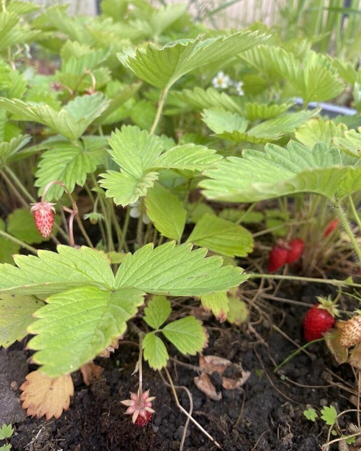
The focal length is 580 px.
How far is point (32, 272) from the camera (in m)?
0.202
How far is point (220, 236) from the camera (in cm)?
25.3
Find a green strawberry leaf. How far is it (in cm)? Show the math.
Pixel: (157, 311)
Opposite edges: (150, 326), (164, 296)
Apparent span = sqrt((164 - 150)^2 + (326 - 296)^2) = 33 px
Real span ≈ 1.4 cm
Distance = focal length * real span / apparent span = 580 * 1.4 / 33 = 24.6 cm
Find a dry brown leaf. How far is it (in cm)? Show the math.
Pixel: (46, 395)
Opposite edges: (20, 397), (73, 392)
Apparent span = sqrt((73 - 20)^2 + (397 - 392)^2) = 53 px
Real span ≈ 2.0 cm
Distance = focal length * real span / apparent span = 580 * 2.0 / 53 = 21.9 cm
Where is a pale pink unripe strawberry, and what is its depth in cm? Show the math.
Pixel: (140, 408)
Opposite edges: (137, 393), (142, 427)
Apparent span = sqrt((142 - 137)^2 + (427 - 393)^2) = 34 px
Real span ≈ 1.2 cm
Distance = focal length * real span / apparent span = 580 * 1.2 / 34 = 20.5 cm
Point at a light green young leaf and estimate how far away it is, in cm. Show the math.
Pixel: (185, 56)
Opposite edges: (131, 69), (265, 37)
Apparent span = sqrt((265 - 131)^2 + (69 - 37)^2) = 138 px
Real span ≈ 5.4 cm
Distance = focal length * real span / apparent span = 580 * 5.4 / 138 = 22.7 cm
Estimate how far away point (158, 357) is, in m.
0.225
